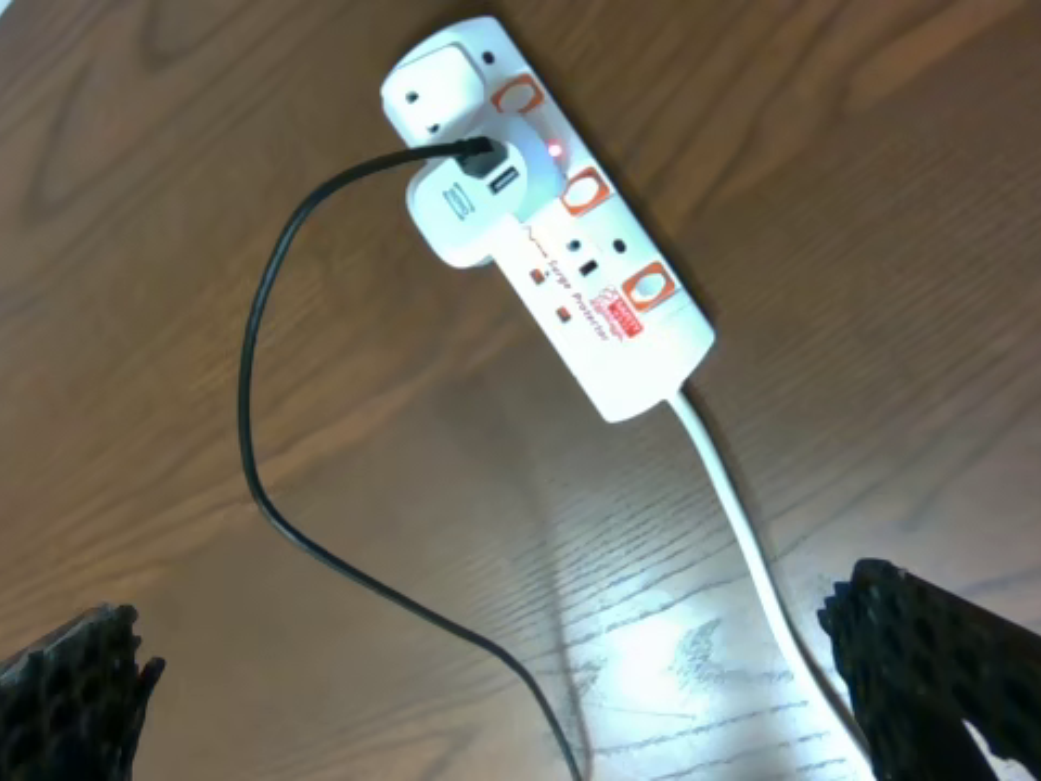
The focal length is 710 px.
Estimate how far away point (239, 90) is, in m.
0.400
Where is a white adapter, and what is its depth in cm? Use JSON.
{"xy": [521, 207], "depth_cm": 30.6}
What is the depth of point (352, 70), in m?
0.378
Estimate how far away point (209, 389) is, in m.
0.440
